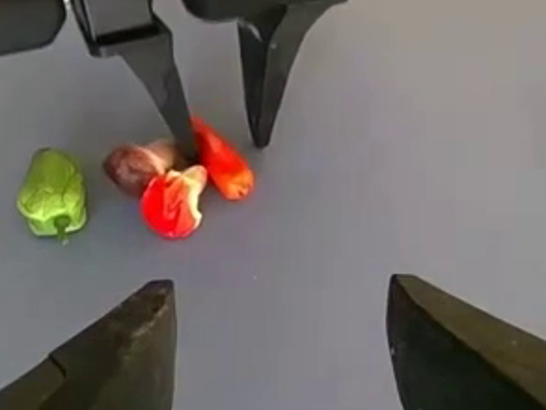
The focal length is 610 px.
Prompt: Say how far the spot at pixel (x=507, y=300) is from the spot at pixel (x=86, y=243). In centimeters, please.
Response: Going straight from the spot at pixel (x=507, y=300) to the spot at pixel (x=86, y=243) covers 17.0cm.

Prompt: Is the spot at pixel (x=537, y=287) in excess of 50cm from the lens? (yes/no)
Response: no

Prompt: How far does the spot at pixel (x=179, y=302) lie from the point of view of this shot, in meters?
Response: The distance from the camera to the spot at pixel (x=179, y=302) is 0.235m.

